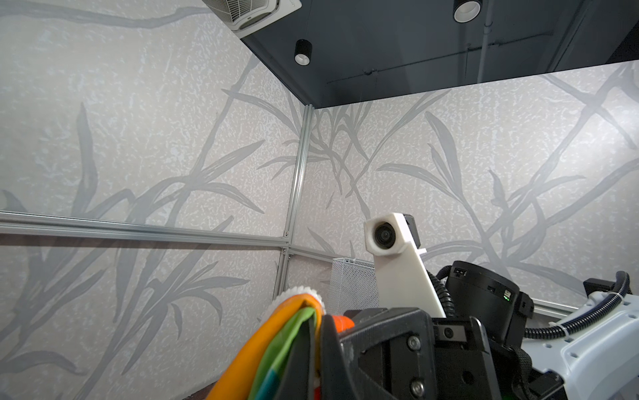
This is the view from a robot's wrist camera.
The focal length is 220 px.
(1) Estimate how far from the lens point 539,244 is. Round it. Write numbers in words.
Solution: Twenty-two inches.
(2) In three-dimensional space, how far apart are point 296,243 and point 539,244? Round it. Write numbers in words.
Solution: Twenty-nine inches.
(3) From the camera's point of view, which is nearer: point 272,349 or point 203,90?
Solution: Point 272,349.
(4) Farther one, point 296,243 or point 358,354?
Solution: Point 296,243.
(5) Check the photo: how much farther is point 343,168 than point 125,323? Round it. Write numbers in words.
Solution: Fifteen inches.
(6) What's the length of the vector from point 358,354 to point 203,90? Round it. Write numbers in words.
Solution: Twenty-seven inches.
